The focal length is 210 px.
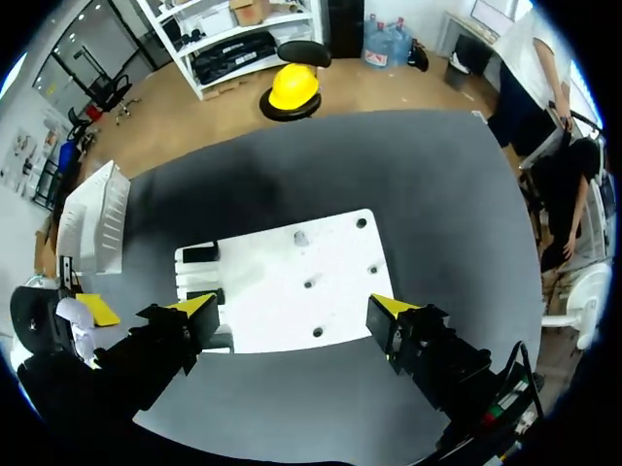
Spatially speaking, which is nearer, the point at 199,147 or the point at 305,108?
the point at 305,108

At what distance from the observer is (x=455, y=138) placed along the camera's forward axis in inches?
11.24

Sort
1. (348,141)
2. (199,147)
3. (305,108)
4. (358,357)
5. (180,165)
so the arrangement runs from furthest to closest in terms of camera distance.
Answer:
1. (199,147)
2. (305,108)
3. (180,165)
4. (348,141)
5. (358,357)

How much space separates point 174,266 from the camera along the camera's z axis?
0.28m

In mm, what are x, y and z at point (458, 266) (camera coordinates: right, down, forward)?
(228, 58, 228)

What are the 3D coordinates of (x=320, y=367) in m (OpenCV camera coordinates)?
(0.026, 0.182, 0.218)

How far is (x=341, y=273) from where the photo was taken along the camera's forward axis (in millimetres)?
245

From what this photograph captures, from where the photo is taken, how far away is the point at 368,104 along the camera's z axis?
122.9 cm

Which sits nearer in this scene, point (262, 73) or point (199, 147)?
point (199, 147)

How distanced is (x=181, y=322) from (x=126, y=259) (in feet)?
1.25

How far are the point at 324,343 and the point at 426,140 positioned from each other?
0.36 m

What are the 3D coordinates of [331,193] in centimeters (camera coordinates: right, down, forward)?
(4.5, -4.6, 28.4)

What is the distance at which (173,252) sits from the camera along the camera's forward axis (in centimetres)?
29.2

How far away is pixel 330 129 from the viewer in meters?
0.32

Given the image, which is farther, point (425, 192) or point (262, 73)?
point (262, 73)

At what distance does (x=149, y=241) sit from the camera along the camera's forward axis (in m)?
0.31

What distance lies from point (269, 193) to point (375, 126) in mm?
216

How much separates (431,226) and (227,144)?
0.36 meters

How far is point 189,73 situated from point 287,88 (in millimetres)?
1228

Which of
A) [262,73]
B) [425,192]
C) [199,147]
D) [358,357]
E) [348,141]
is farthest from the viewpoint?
[262,73]

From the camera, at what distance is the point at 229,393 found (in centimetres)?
21.7

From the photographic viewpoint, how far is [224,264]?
0.27 meters

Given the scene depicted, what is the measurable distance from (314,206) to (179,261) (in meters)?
0.22
